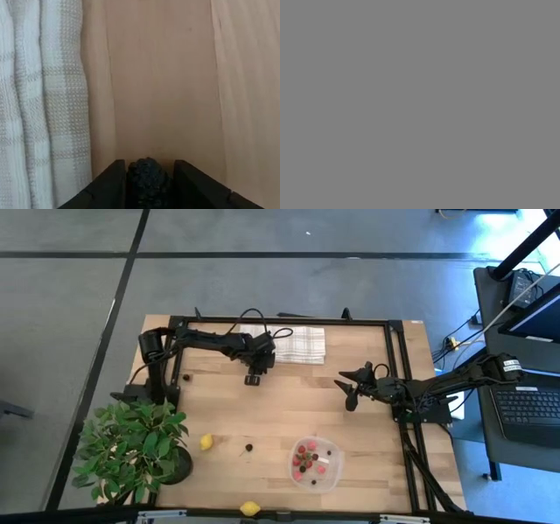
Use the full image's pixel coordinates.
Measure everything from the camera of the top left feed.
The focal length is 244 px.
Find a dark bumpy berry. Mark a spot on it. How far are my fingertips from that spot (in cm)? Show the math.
Where the fingertips would meet: pixel (150, 170), depth ≈ 11.0 cm
Dark bumpy berry: pixel (148, 192), depth ≈ 8.5 cm
Ahead = object depth - fingertip depth = 8.5 - 11.0 = -2.5 cm
Right of the fingertips ≈ -0.3 cm
Down from the fingertips ≈ 0.4 cm
Total distance = sqrt(ahead^2 + right^2 + down^2) = sqrt((-2.5)^2 + (-0.3)^2 + 0.4^2) = 2.5 cm
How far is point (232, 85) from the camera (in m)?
0.088
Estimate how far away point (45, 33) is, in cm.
8.6
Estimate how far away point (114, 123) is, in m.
0.096
